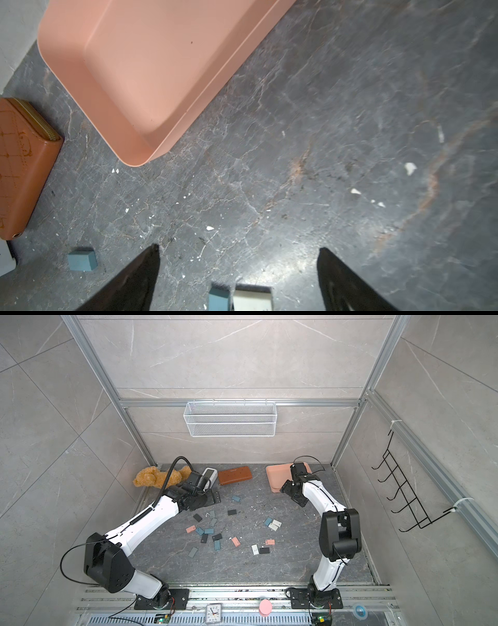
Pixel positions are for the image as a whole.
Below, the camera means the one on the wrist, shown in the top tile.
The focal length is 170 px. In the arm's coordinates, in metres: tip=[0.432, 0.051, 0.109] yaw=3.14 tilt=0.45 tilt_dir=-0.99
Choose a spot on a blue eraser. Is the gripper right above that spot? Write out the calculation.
Blue eraser: pixel (219, 300)
Spot straight below the gripper: (265, 195)
Error right in the image ≈ -0.054 m
Error up in the image ≈ -0.125 m
Image right, in the arm's axes = (cos(yaw), sin(yaw)) = (cos(3.14), sin(3.14)) = (-1.000, 0.002)
Image up, in the arm's axes = (-sin(yaw), cos(yaw)) = (-0.002, -1.000)
Move = error right × image right + error up × image up = -0.054 × (-1.000, 0.002) + (-0.125) × (-0.002, -1.000) = (0.054, 0.125) m
Target = tip + move = (0.432, 0.051) + (0.054, 0.125) = (0.486, 0.176) m
Length of the move = √(0.054² + 0.125²) = 0.136 m
Lined up (within 0.02 m)? 0.136 ≥ 0.02, so no
